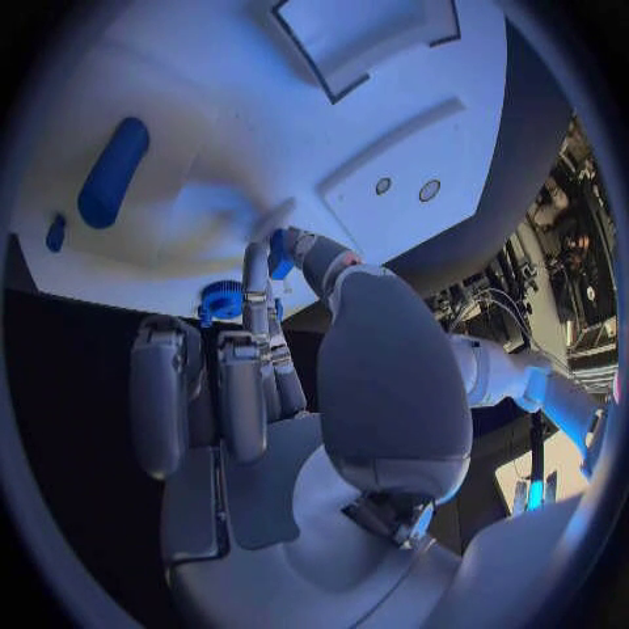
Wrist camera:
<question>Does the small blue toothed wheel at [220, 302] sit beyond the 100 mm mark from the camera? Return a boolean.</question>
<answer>true</answer>
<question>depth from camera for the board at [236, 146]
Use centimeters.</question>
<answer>7.3</answer>
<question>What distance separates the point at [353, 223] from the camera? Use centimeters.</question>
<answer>14.2</answer>
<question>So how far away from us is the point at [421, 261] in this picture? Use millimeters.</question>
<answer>259</answer>
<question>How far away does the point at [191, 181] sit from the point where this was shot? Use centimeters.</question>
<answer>7.8</answer>
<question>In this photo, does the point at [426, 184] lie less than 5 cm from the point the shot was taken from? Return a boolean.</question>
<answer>false</answer>
